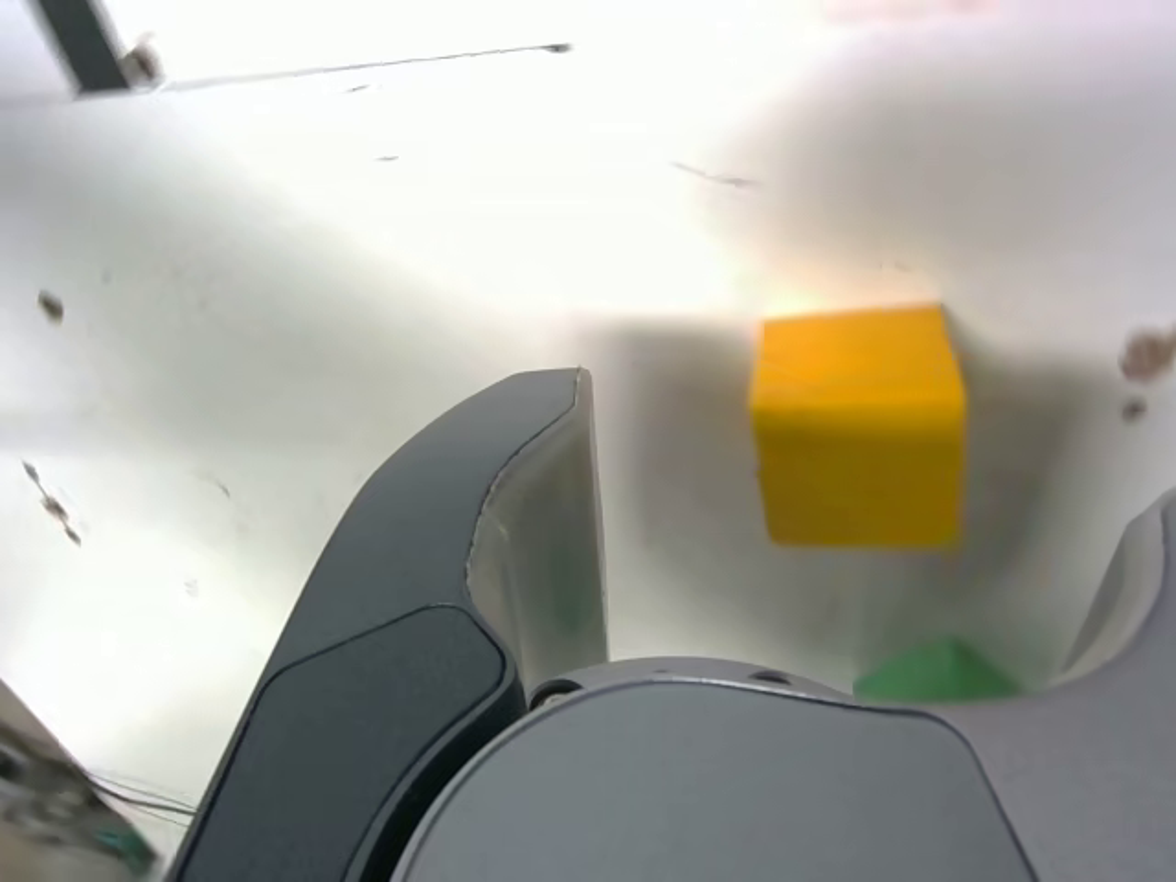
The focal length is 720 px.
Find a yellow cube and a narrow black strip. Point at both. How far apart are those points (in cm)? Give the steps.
Yellow cube: pixel (859, 412), depth ~ 14.2 cm
Narrow black strip: pixel (103, 78), depth ~ 18.7 cm
Gap in the image plane ~ 20.2 cm
Depth gap = 18.7 - 14.2 = 4.5 cm
Straight-line distance = sqrt(gap in the image plane**2 + depth gap**2) = sqrt(20.2**2 + 4.5**2) = 20.7 cm
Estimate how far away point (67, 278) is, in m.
0.232
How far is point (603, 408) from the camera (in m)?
0.206
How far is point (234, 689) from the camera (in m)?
0.370
